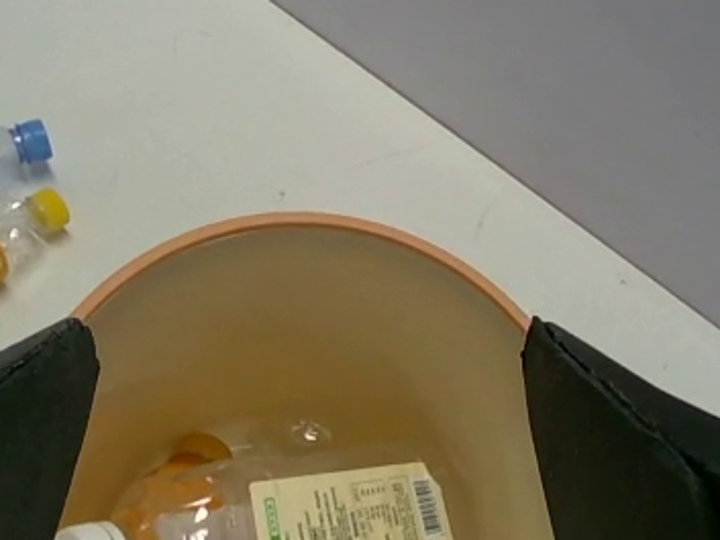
Input: When you look at this photo, can you tell me which of the two, pixel (576, 475) or pixel (105, 253), is positioned farther away from the camera that took it?
A: pixel (105, 253) B: pixel (576, 475)
Output: A
Input: When you look at this photo, can you tell me which of the two, pixel (129, 172) or pixel (374, 247), is positioned farther away from the camera that took it?
A: pixel (129, 172) B: pixel (374, 247)
Output: A
Input: When you look at this photo, can you tell me which of the two, pixel (672, 47) or pixel (196, 80), is positioned farther away from the camera that took it?
A: pixel (672, 47) B: pixel (196, 80)
Output: B
